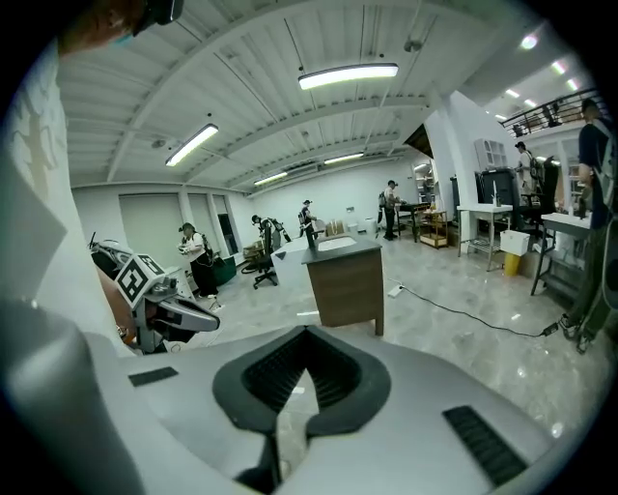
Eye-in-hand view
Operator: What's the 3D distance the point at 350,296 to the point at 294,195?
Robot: They're about 4565 millimeters apart.
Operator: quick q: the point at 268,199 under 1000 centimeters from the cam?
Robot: yes
